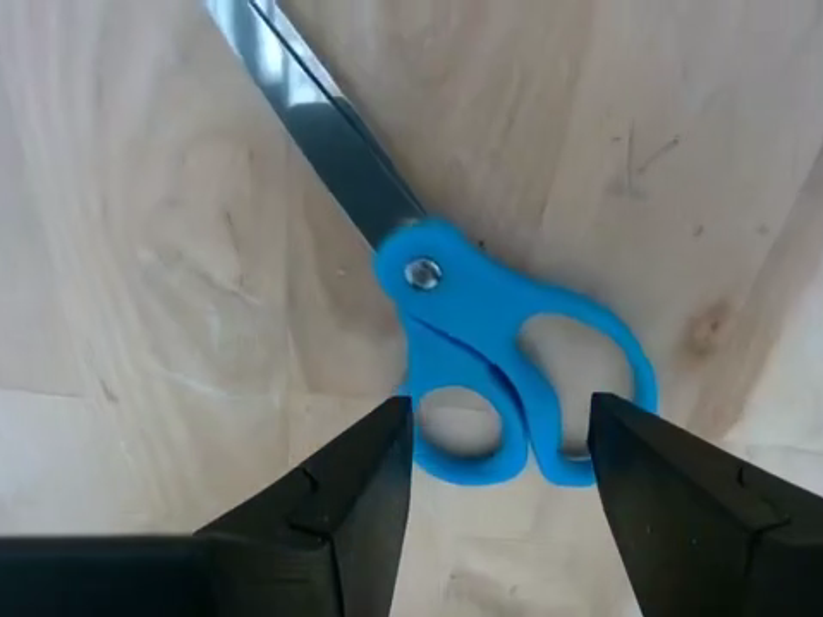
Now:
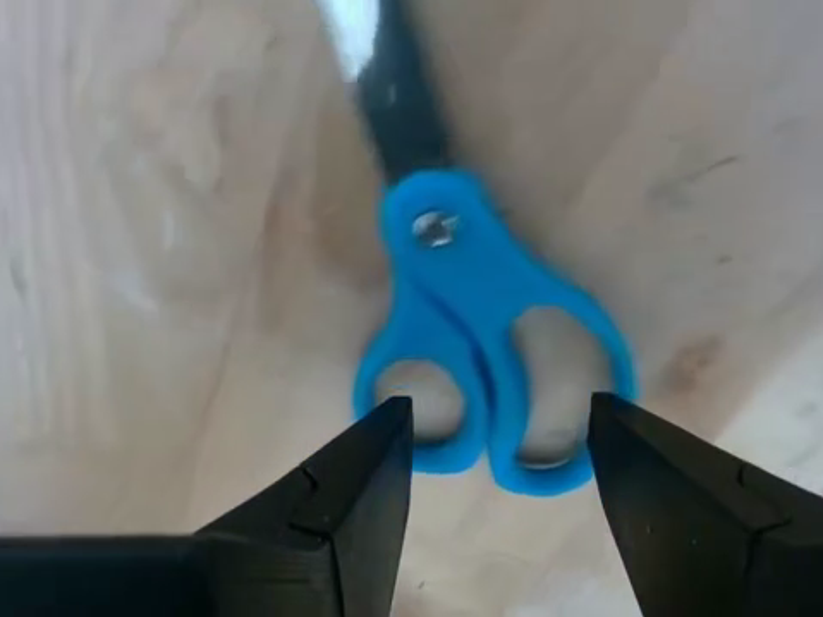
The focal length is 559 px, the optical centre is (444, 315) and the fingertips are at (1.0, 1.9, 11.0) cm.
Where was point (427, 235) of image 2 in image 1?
[418, 281]
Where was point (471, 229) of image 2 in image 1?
[455, 265]
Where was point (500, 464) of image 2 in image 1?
[548, 464]
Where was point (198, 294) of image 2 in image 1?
[249, 373]
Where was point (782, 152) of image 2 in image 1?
[720, 121]
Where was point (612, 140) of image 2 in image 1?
[559, 152]
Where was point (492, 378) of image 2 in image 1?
[515, 389]
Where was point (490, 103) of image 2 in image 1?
[441, 153]
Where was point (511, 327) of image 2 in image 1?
[517, 340]
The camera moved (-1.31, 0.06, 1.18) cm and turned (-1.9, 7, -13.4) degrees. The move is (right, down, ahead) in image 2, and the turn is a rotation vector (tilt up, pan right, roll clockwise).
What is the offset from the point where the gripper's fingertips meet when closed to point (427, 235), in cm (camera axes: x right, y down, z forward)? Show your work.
Match in image 1: (418, 281)
Lens distortion: small
Without the rotation = (418, 281) rotated by (1.9, -7, 13.4) degrees = (360, 249)
Shift in x = 360 - 427 = -67 px
Pixels from centre = 360 - 444 = -84 px
Depth = (focal length × move right - pixels from centre × move ahead) / shift = (559 × (-1.31) - (-84) × 1.18) / (-67) = (-732.29 - (-99.12)) / (-67) = -633.17 / (-67) = 9.5 cm
Right of the camera = (x - centre x) × depth / focal length = (427 - 444) × 9.5 / 559 = -0.3 cm
Down from the camera = (y - centre y) × depth / focal length = (235 - 315) × 9.5 / 559 = -1.4 cm
Offset = (right, down, depth) - fingertips = (-0.3, -1.4, 9.5) - (1.0, 1.9, 11.0) = (-1.3, -3.3, -1.5) cm
Between the fingers? no
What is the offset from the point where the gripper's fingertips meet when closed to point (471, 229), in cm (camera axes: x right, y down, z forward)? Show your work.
Match in image 1: (455, 265)
Lens distortion: small
Without the rotation = (455, 265) rotated by (1.9, -7, 13.4) degrees = (401, 242)
Shift in x = 401 - 471 = -70 px
Pixels from centre = 401 - 444 = -43 px
Depth = (focal length × move right - pixels from centre × move ahead) / shift = (559 × (-1.31) - (-43) × 1.18) / (-70) = (-732.29 - (-50.74)) / (-70) = -681.55 / (-70) = 9.7 cm
Right of the camera = (x - centre x) × depth / focal length = (471 - 444) × 9.7 / 559 = 0.5 cm
Down from the camera = (y - centre y) × depth / focal length = (229 - 315) × 9.7 / 559 = -1.5 cm
Offset = (right, down, depth) - fingertips = (0.5, -1.5, 9.7) - (1.0, 1.9, 11.0) = (-0.5, -3.4, -1.3) cm
Between the fingers? no
